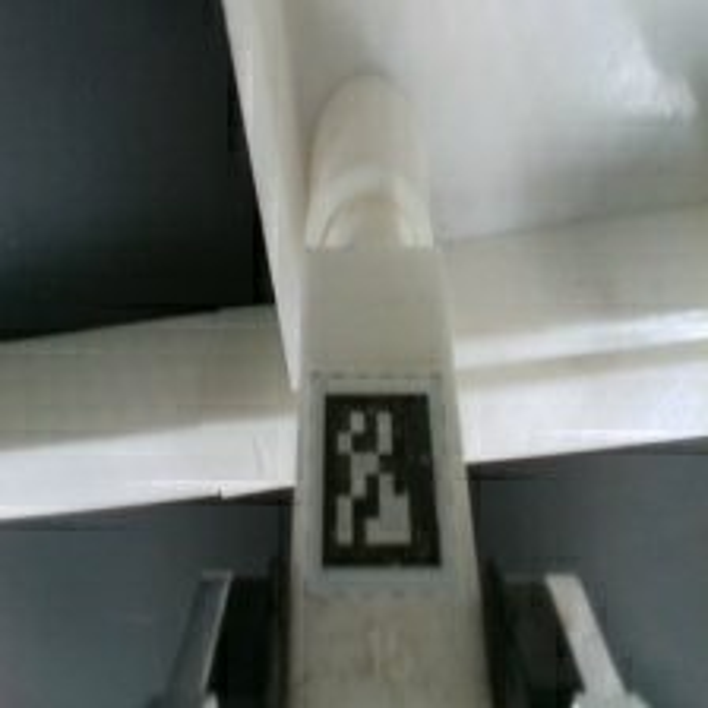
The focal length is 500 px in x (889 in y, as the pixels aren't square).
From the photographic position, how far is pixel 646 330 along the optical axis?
14.3 cm

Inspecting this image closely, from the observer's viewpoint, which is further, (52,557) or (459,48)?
(52,557)

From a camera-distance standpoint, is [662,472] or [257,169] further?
[662,472]

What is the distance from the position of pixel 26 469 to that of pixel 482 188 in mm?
156

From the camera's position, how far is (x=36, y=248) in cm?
16.6

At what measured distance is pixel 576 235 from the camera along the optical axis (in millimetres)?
159

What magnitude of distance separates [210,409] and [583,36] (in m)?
0.125

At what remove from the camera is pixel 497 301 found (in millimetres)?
151

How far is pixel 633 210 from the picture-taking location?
159 mm

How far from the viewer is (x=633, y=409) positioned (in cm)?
15.6

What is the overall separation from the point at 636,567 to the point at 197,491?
0.700ft

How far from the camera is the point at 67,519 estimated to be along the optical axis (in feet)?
0.761

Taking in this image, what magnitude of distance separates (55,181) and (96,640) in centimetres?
18.1

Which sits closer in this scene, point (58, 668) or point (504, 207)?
point (504, 207)

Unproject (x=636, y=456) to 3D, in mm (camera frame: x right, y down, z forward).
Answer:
(118, 26, 213)

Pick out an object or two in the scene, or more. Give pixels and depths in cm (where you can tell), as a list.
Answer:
- leg (380,444)
- slab (128,396): 16.5 cm

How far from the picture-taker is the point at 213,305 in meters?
0.176

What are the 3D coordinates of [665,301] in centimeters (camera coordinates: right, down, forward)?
(8.7, -0.7, 14.3)
